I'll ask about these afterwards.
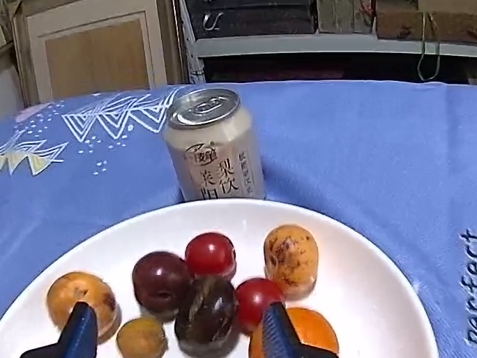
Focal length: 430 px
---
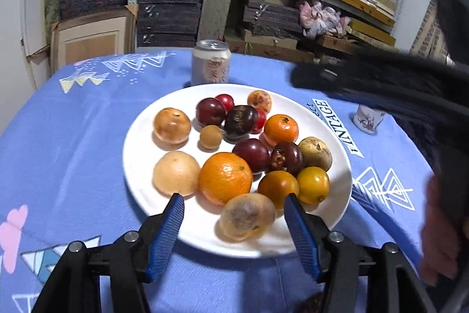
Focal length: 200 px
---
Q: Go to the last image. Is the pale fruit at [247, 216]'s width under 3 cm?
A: Nope.
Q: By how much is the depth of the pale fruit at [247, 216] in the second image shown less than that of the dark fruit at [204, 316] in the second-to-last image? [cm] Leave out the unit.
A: 8.2
